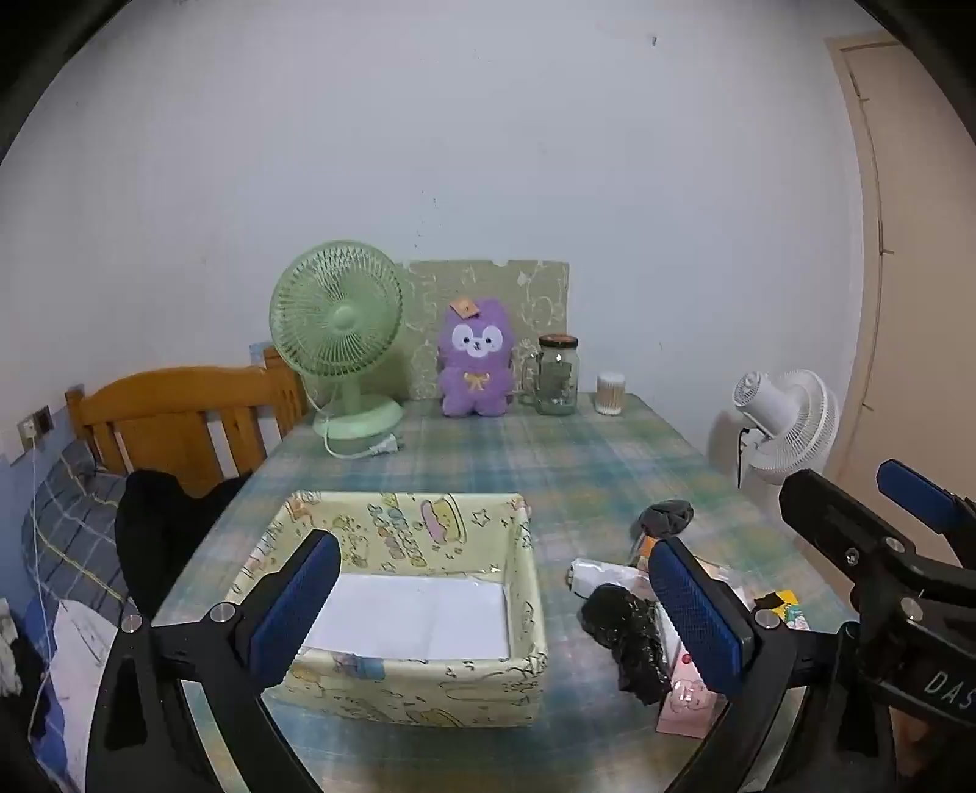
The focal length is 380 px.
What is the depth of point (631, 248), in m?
0.681
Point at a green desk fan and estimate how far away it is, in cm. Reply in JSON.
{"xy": [337, 304], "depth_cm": 48.4}
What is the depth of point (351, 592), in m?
0.299
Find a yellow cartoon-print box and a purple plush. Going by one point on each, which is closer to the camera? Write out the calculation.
Yellow cartoon-print box: at (476, 535), depth ~ 30.3 cm
Purple plush: at (476, 381), depth ~ 65.7 cm
Comparison: 30.3 < 65.7
Closer: yellow cartoon-print box
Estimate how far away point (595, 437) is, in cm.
60.6
